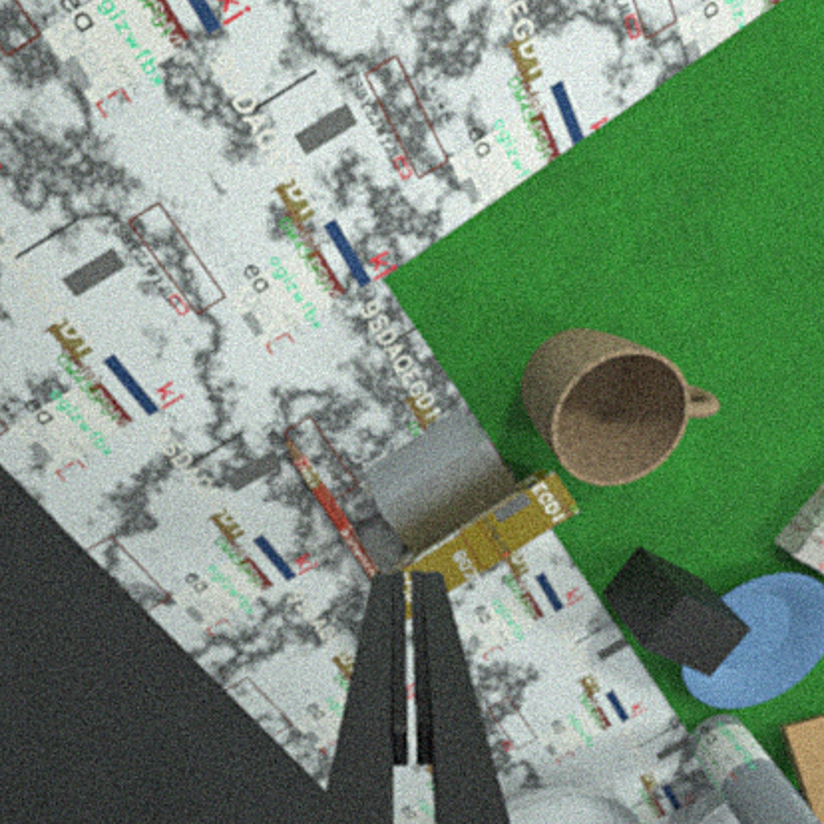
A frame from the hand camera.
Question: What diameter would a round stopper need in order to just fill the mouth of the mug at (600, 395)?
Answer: ~8.1 cm

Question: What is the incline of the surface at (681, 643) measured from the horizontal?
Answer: ~0 degrees

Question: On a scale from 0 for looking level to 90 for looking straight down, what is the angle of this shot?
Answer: ~66 degrees

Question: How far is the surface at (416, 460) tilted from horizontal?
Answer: ~90 degrees

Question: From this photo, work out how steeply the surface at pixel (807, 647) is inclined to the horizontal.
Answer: ~24 degrees

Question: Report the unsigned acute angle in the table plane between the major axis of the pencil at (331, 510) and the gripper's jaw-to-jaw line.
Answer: ~65 degrees

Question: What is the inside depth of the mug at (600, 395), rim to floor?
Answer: ~6.6 cm

